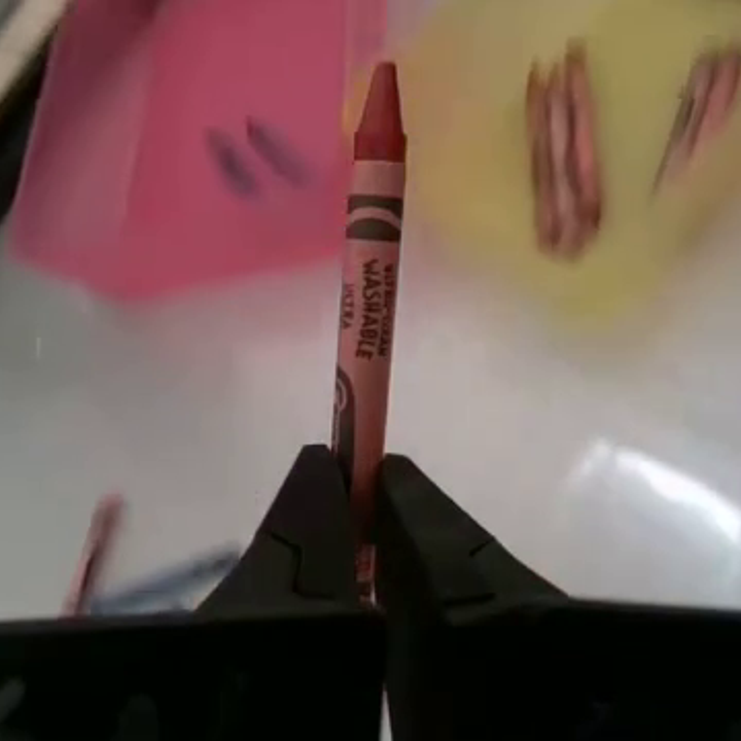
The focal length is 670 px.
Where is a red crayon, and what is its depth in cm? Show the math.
Location: (367, 305)
Edge pixels: (353, 514), (385, 63)
Span in pixels = √((385 - 353)² + (514 - 63)²) = 452 px
Physical span ≈ 6.7 cm
Distance from the camera = focal length · physical span / span in pixels = 670 · 6.7 / 452 = 9.9 cm
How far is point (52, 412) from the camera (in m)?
0.42
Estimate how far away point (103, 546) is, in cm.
35.7
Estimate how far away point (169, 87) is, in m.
0.45
